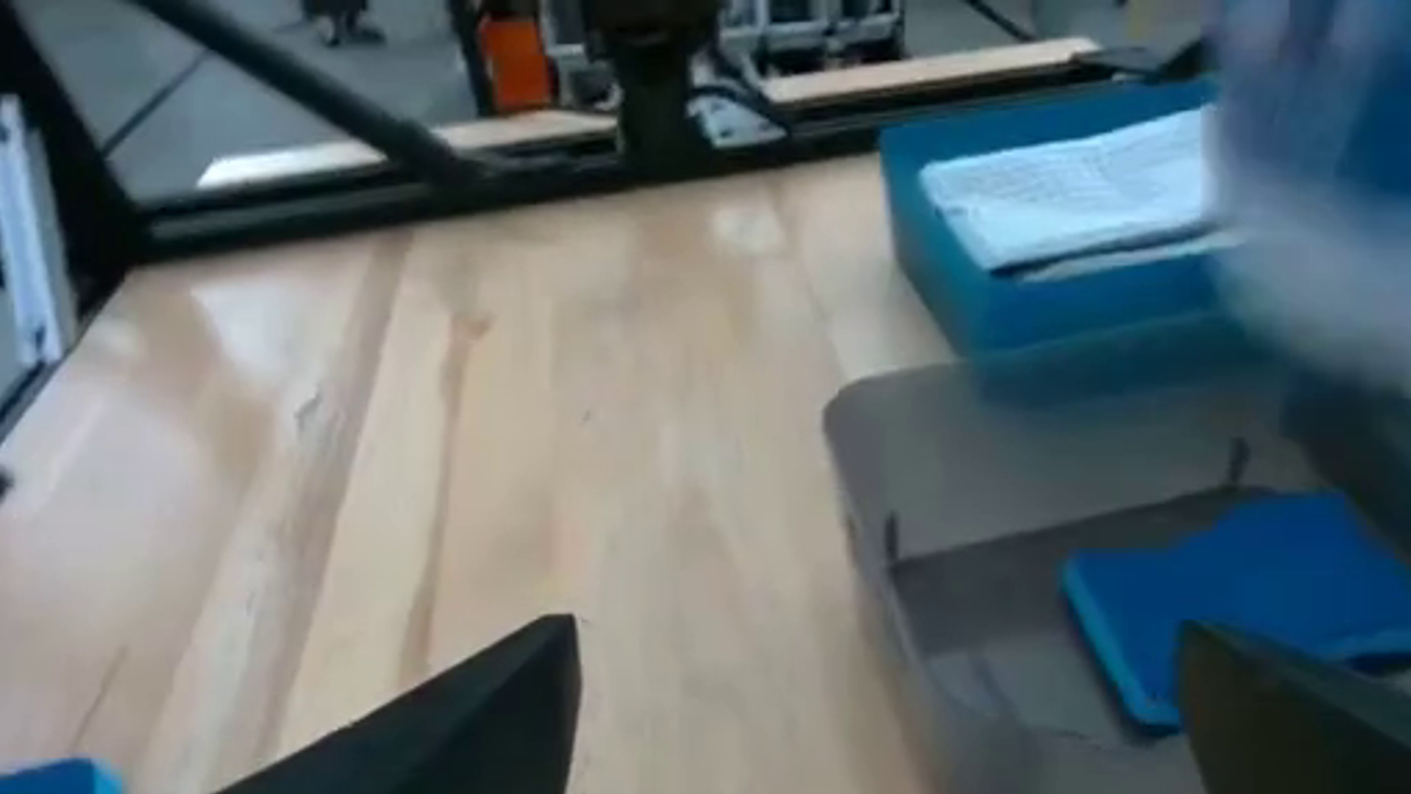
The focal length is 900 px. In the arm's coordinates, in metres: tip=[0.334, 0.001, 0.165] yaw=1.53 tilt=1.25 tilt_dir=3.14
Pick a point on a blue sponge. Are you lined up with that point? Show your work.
Blue sponge: pixel (1254, 598)
Going straight down, the gripper lands: below the picture
Error right in the picture ≈ 0.122 m
Error up in the picture ≈ 0.135 m
Picture right, in the arm's axes = (cos(yaw), sin(yaw)) = (cos(1.53), sin(1.53)) = (0.041, 0.999)
Picture up, in the arm's axes = (-sin(yaw), cos(yaw)) = (-0.999, 0.041)
Move = error right × picture right + error up × picture up = 0.122 × (0.041, 0.999) + 0.135 × (-0.999, 0.041) = (-0.130, 0.127) m
New position = tip + move = (0.334, 0.001) + (-0.130, 0.127) = (0.204, 0.128) m
Length of the move = √((-0.130)² + 0.127²) = 0.182 m
Lined up (within 0.02 m)? 0.182 ≥ 0.02, so no
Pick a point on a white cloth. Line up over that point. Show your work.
White cloth: pixel (1074, 189)
Going straight down, the gripper lands: below the picture
Error right in the picture ≈ 0.112 m
Error up in the picture ≈ 0.368 m
Picture right, in the arm's axes = (cos(yaw), sin(yaw)) = (cos(1.53), sin(1.53)) = (0.041, 0.999)
Picture up, in the arm's axes = (-sin(yaw), cos(yaw)) = (-0.999, 0.041)
Move = error right × picture right + error up × picture up = 0.112 × (0.041, 0.999) + 0.368 × (-0.999, 0.041) = (-0.363, 0.127) m
New position = tip + move = (0.334, 0.001) + (-0.363, 0.127) = (-0.029, 0.128) m
Length of the move = √((-0.363)² + 0.127²) = 0.385 m
Lined up already (within 0.02 m)? 0.385 ≥ 0.02, so no
